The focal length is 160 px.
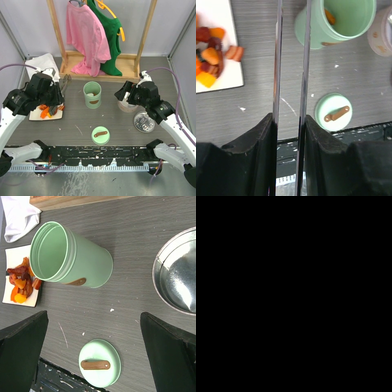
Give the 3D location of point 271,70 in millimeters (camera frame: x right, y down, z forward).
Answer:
(-57, -70, 406)

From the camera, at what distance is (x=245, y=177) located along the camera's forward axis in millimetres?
60

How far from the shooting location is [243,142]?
7.9 cm

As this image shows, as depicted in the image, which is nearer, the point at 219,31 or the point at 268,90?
the point at 219,31

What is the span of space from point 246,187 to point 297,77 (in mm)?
376

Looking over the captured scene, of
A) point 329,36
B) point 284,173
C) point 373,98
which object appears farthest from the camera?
point 373,98

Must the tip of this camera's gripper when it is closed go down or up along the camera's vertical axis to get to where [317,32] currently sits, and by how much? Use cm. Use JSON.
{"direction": "up", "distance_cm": 14.3}

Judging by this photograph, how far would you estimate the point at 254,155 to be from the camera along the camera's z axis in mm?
66

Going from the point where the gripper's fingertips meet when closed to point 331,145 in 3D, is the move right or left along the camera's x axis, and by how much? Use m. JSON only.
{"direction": "right", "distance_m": 0.024}

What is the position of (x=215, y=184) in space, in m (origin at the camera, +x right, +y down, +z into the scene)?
(-0.019, 0.022, 0.039)

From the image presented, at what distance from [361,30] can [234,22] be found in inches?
10.80

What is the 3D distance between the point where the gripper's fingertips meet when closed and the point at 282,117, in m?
0.288

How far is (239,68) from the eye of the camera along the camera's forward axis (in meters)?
0.365

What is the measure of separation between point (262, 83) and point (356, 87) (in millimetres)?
279

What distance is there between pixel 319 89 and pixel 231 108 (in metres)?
0.239

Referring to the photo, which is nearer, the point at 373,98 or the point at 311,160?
the point at 311,160

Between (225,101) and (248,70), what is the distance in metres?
0.096

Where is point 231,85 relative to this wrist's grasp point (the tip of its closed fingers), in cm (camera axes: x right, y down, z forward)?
(-13.9, -4.7, 21.4)

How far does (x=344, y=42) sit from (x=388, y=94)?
231 mm

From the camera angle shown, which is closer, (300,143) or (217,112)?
(300,143)

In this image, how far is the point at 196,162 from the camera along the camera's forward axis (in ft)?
0.104

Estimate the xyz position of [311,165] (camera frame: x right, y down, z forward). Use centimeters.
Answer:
(0.9, 3.7, 8.7)

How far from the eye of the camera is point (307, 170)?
0.101 meters

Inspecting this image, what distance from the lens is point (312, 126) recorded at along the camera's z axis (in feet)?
0.355

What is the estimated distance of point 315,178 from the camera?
74mm

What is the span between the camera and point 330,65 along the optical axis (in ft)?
1.469

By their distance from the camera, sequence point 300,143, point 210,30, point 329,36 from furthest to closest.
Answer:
point 210,30
point 329,36
point 300,143
